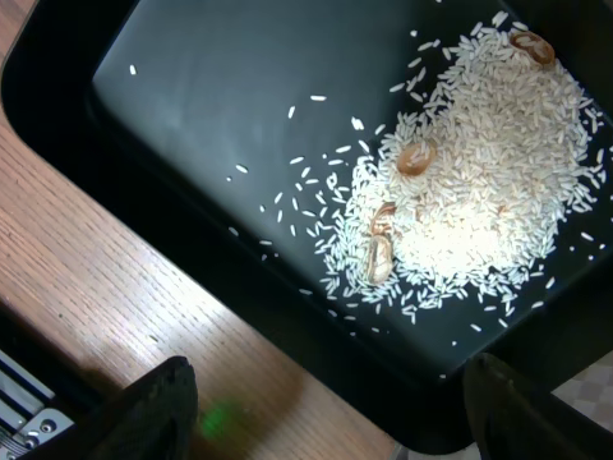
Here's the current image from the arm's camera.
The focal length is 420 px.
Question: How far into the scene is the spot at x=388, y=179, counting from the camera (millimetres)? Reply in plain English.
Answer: Relative to the camera, the spot at x=388, y=179 sits at a depth of 199 mm.

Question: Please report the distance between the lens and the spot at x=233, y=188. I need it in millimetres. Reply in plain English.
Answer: The depth of the spot at x=233, y=188 is 214 mm.

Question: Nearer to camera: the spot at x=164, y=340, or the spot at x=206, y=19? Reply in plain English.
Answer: Between the spot at x=164, y=340 and the spot at x=206, y=19, the one more in the foreground is the spot at x=206, y=19.

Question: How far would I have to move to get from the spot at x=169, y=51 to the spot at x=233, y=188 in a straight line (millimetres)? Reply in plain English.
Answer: Going straight from the spot at x=169, y=51 to the spot at x=233, y=188 covers 70 mm.

